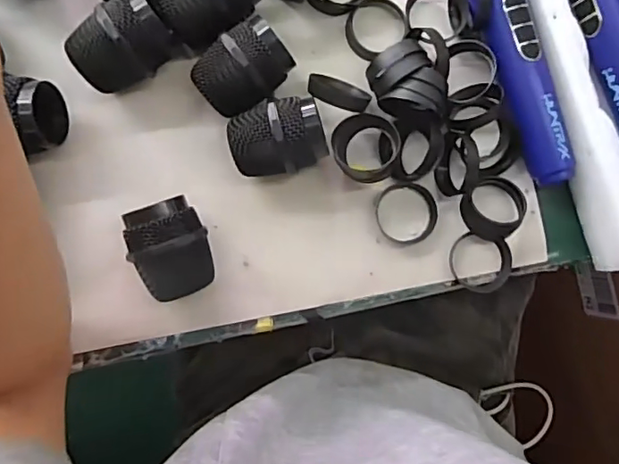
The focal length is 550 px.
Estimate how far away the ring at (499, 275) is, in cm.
38.8
